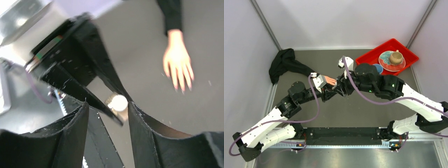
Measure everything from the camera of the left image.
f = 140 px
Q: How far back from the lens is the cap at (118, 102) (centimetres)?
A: The depth of the cap at (118, 102) is 15.8 centimetres.
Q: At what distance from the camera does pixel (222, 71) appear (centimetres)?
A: The camera sees pixel (222, 71) at a depth of 48.0 centimetres.
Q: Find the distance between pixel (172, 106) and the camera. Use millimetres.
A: Pixel (172, 106) appears at a camera distance of 481 millimetres.
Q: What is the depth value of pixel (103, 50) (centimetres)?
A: The z-distance from the camera to pixel (103, 50) is 14.0 centimetres.
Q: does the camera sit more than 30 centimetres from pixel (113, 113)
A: no
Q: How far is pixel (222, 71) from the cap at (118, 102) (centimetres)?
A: In the real scene, pixel (222, 71) and the cap at (118, 102) are separated by 50.6 centimetres, point to point.
